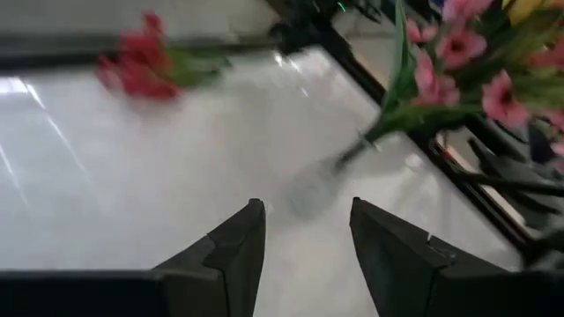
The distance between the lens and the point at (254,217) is 9 centimeters.
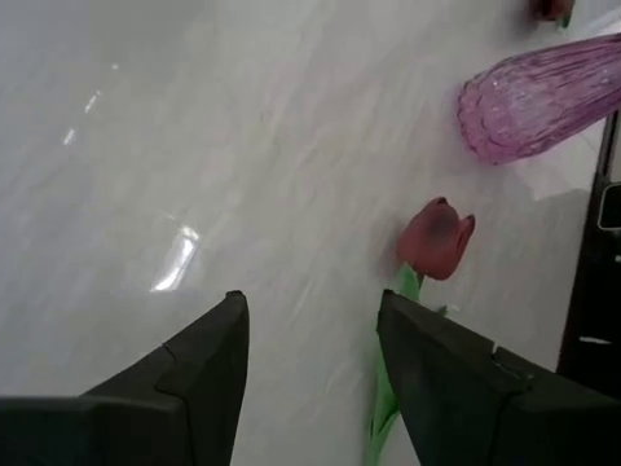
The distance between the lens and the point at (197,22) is 22 centimeters.
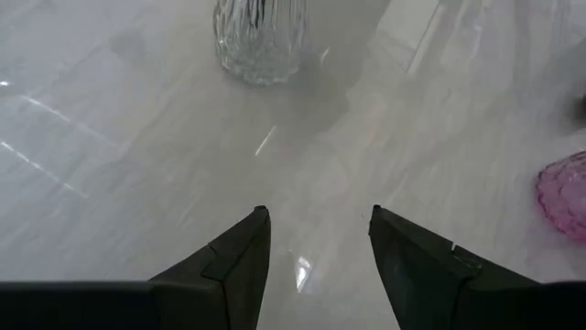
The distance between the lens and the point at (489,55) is 30 centimeters.
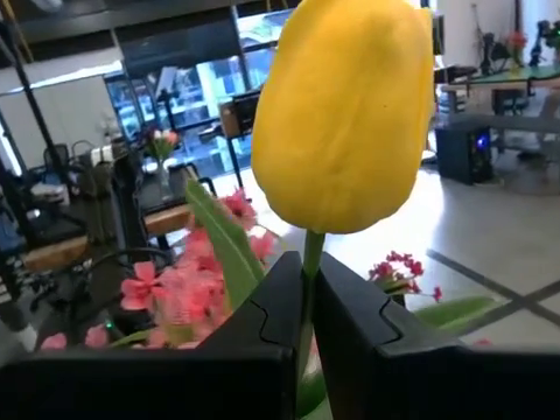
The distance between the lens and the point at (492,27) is 356 centimeters.
